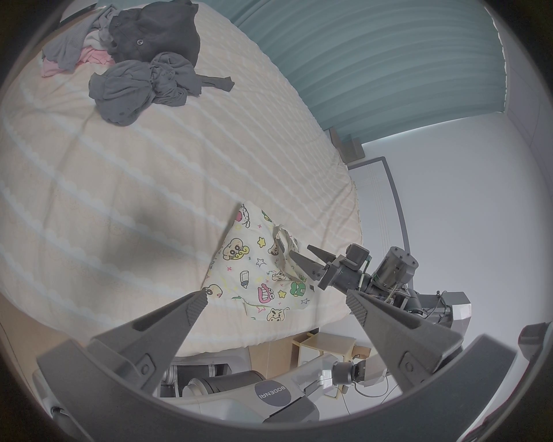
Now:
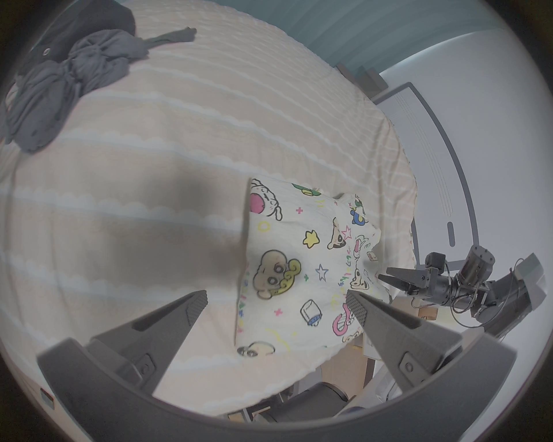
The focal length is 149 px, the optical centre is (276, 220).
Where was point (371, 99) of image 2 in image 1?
[347, 164]
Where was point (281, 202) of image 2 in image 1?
[251, 219]
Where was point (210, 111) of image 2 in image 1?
[226, 157]
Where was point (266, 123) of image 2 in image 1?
[254, 173]
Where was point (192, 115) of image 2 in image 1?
[216, 156]
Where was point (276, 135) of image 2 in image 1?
[258, 182]
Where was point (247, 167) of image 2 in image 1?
[236, 196]
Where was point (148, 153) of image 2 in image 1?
[190, 170]
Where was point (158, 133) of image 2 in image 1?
[197, 161]
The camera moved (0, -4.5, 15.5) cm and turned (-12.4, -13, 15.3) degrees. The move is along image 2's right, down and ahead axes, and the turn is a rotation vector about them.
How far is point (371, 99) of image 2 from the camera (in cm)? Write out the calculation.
In image 1: (347, 164)
Lens distortion: too large to triangulate
Depth ≈ 100.7 cm
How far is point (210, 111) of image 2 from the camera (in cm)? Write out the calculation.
In image 1: (226, 157)
Lens distortion: too large to triangulate
Depth ≈ 17.5 cm
